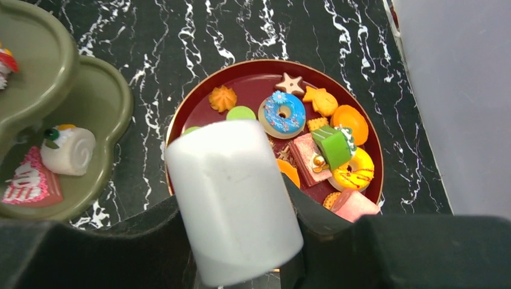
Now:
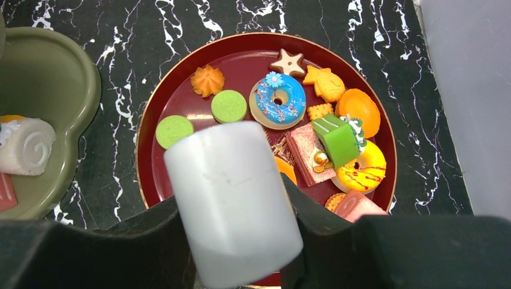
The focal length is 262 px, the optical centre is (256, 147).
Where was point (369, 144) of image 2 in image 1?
[358, 150]
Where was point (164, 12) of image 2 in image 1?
[186, 42]
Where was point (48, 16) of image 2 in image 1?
[90, 46]
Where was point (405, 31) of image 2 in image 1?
[388, 58]
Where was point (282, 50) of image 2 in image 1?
[284, 74]
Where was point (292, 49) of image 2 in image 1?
[293, 72]
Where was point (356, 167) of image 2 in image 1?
[349, 169]
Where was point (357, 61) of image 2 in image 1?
[347, 83]
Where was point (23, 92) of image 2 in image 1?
[70, 107]
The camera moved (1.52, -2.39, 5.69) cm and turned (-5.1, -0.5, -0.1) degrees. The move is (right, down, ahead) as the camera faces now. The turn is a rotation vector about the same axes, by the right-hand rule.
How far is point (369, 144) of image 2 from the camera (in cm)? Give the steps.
Match in image 1: (358, 150)
Lens distortion: small
Without the rotation = (358, 150) rotated by (5.1, 0.5, 0.1) degrees = (361, 127)
Parallax in y = 127 - 144 = -17 px
Pixels from centre = 127 - 147 = -20 px
Depth = (focal length * move down - pixels from centre * move ahead) / parallax = (262 * (-2.39) - (-20) * 5.69) / (-17) = (-626.18 - (-113.8)) / (-17) = -512.38 / (-17) = 30.1 cm
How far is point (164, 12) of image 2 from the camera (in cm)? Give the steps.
Match in image 1: (186, 42)
Lens distortion: small
Without the rotation = (186, 42) rotated by (5.1, 0.5, 0.1) degrees = (186, 14)
Parallax in x = 186 - 164 = 22 px
Pixels from centre = 186 - 256 = -70 px
Depth = (focal length * move right - pixels from centre * move ahead) / parallax = (262 * 1.52 - (-70) * 5.69) / 22 = (398.24 - (-398.3)) / 22 = 796.54 / 22 = 36.2 cm
